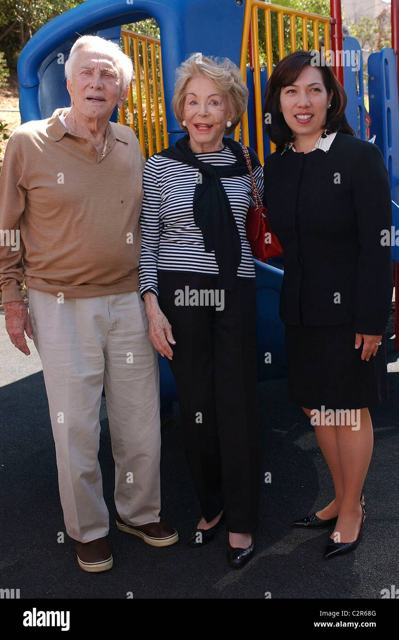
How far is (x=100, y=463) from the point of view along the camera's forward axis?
11.1 feet

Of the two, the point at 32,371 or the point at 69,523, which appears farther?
the point at 32,371

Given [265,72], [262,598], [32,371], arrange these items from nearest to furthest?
[262,598] < [265,72] < [32,371]

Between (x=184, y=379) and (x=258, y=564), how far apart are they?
80cm

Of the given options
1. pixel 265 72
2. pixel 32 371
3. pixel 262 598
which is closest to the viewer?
pixel 262 598

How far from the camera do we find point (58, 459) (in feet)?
7.63

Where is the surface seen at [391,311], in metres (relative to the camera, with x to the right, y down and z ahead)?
(1.77, -0.08, 5.36)

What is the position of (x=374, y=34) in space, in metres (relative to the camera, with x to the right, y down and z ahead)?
(6.86, -11.17, 22.86)

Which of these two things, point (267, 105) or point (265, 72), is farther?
point (265, 72)

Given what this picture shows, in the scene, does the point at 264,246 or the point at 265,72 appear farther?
the point at 265,72

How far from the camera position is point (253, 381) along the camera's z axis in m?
2.37

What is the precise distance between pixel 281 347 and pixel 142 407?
3.14 feet

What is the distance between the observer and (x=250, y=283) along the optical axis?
232cm

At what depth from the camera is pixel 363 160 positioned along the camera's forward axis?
2084 millimetres

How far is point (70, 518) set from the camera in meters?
2.36

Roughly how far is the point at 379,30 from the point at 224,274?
2280cm

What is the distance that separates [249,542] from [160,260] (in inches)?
47.5

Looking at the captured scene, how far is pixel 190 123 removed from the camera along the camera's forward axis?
7.43 feet

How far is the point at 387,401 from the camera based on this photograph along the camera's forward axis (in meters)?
4.04

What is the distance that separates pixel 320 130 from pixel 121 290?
0.99 m

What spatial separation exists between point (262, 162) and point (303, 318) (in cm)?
158

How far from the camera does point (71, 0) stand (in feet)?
55.6

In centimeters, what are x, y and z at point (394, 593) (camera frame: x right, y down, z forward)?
(71, 100, 212)
